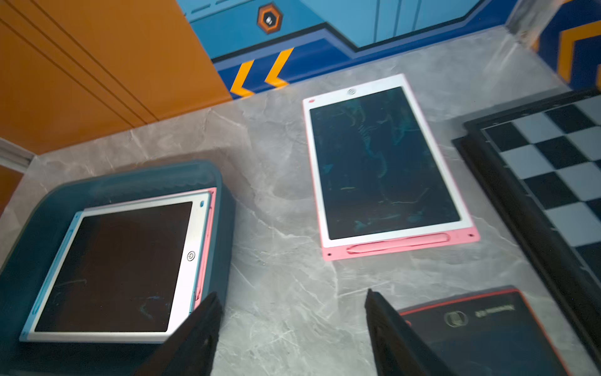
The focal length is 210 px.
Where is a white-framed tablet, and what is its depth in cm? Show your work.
Location: (117, 291)
Edge pixels: (114, 342), (116, 203)
Apparent span = √((116 - 114)² + (342 - 203)²) = 139 px
Real span ≈ 20.8 cm
Depth = focal length × real span / apparent span = 210 × 20.8 / 139 = 31.4 cm
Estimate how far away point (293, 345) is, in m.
0.252
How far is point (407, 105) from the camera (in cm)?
35.3
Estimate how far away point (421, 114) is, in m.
0.340
